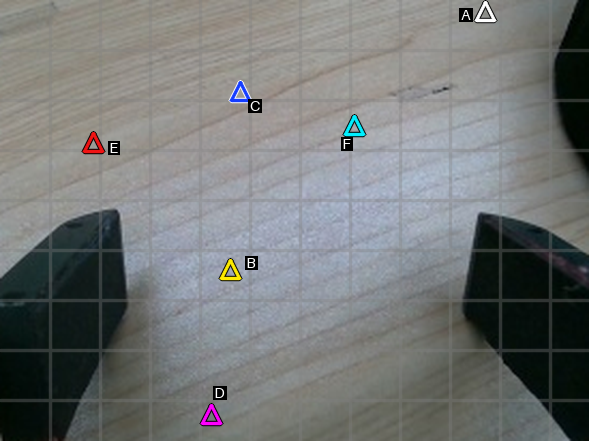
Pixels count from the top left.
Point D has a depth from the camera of 9 centimeters.
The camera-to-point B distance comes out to 11 centimeters.
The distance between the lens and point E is 12 centimeters.
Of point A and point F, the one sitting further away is point A.
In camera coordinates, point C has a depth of 13 centimeters.
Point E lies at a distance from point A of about 13 centimeters.
